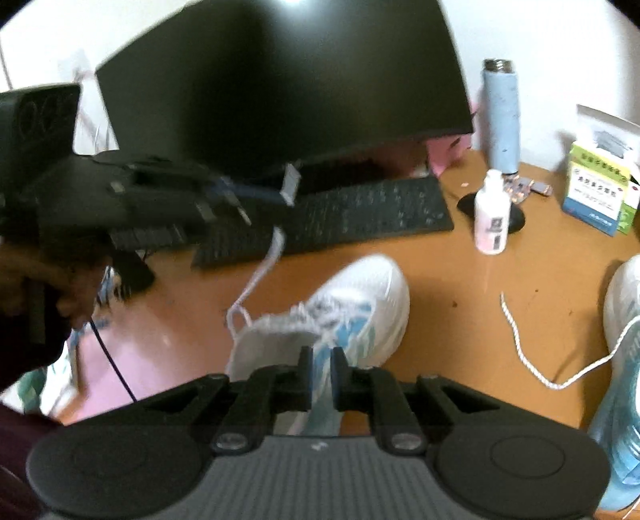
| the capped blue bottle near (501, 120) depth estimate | 38.1 cm |
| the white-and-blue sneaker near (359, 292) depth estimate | 28.0 cm |
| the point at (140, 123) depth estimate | 37.1 cm |
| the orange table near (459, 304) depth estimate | 30.9 cm |
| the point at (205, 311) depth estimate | 43.2 cm |
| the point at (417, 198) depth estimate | 42.8 cm |
